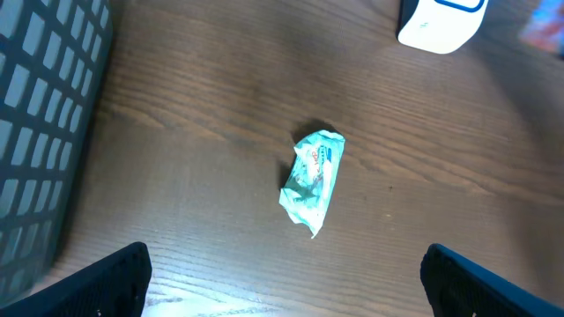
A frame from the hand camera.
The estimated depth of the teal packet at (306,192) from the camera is 318 mm.
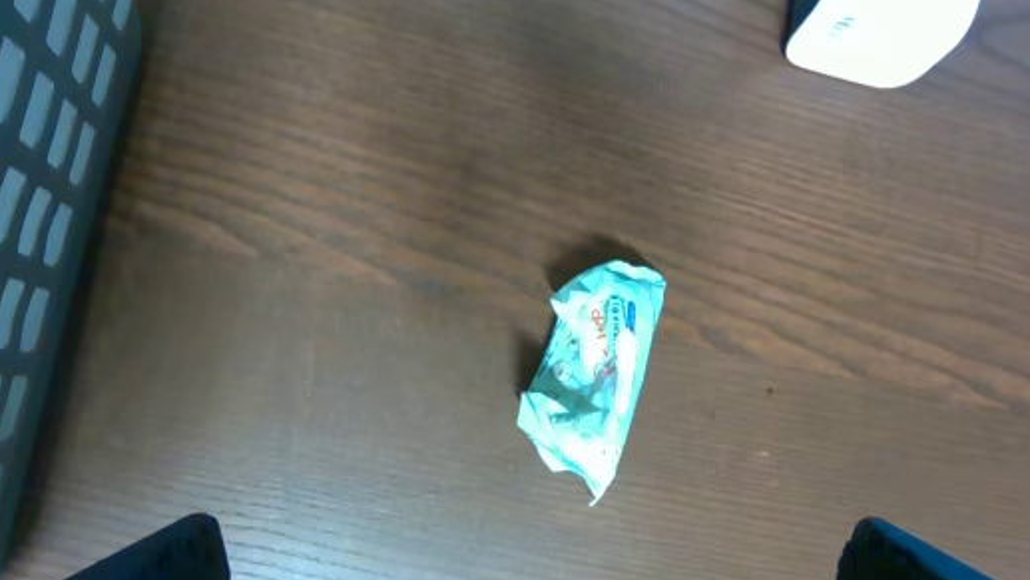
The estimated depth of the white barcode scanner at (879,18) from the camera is 358 mm.
